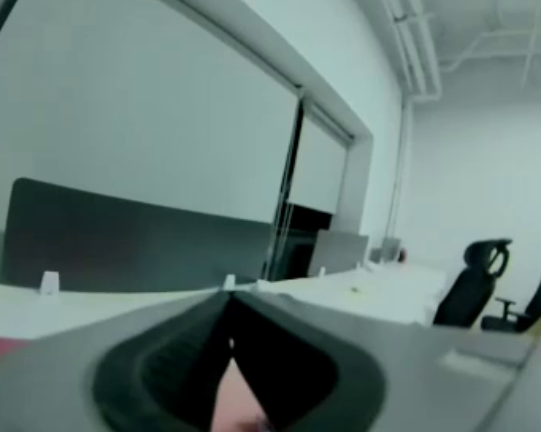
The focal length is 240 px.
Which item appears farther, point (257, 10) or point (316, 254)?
point (316, 254)

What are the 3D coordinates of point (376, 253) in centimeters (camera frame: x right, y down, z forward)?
(108.7, 39.5, 246.9)

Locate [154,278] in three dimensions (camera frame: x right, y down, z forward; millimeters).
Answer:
(-308, 182, 606)

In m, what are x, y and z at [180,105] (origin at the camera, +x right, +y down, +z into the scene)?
(-0.313, -0.390, 0.744)

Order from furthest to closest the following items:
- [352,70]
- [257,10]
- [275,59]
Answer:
1. [352,70]
2. [275,59]
3. [257,10]

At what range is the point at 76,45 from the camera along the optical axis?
429mm

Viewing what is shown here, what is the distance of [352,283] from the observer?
132.4 cm

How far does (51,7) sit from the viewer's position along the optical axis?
33.1 centimetres

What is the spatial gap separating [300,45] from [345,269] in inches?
52.93

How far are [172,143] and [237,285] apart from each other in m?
0.560

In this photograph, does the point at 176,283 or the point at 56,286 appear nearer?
the point at 56,286

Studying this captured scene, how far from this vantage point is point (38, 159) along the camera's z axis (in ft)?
1.454

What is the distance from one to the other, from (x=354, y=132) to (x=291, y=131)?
83.7 cm

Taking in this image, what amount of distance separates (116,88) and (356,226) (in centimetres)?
182.5

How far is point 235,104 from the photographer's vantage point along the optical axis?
93.8 centimetres

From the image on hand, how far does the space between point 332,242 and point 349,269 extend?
1.348 ft

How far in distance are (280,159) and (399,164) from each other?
2.120 metres

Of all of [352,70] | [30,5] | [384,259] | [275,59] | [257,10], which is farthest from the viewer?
[384,259]

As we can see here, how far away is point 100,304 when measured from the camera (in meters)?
0.467

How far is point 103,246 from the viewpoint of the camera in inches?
18.94

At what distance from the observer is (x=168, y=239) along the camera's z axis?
615 millimetres

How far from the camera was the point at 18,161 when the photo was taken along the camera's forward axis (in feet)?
1.314

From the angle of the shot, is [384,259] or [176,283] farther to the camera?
[384,259]
